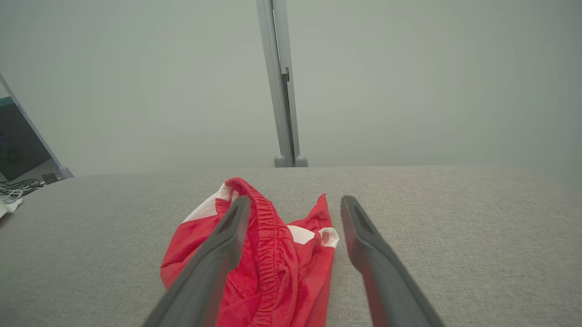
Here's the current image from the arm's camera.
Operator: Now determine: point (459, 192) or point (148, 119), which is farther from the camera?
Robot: point (148, 119)
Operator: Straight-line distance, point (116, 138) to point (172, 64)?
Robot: 39.6 cm
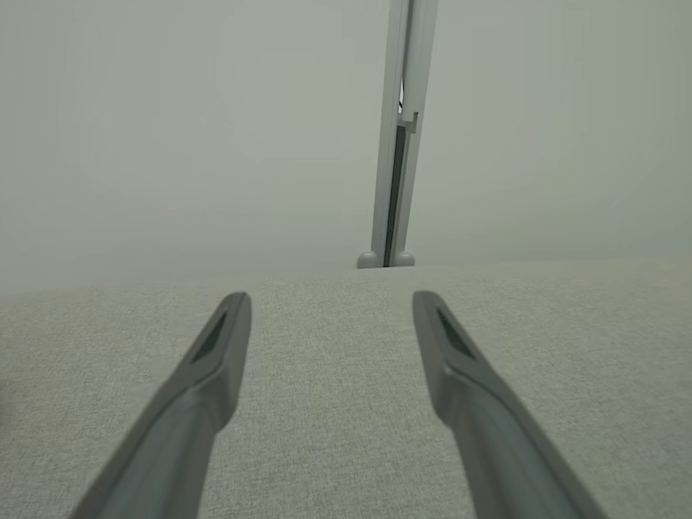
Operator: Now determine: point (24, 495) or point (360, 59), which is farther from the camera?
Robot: point (360, 59)
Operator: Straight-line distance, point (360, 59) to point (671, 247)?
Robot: 80.9 cm
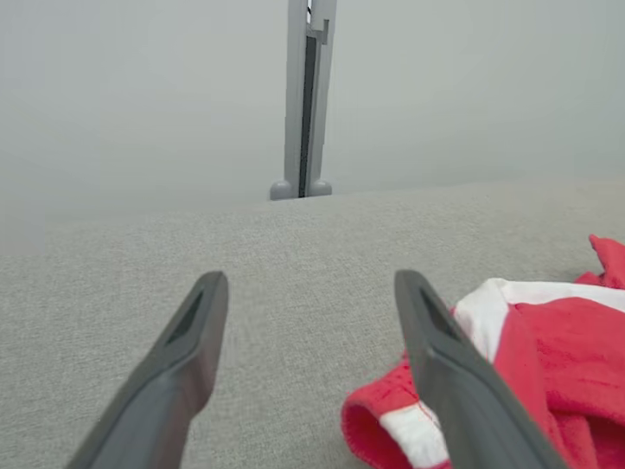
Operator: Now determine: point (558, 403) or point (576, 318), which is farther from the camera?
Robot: point (576, 318)
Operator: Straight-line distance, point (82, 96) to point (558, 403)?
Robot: 67.8 cm
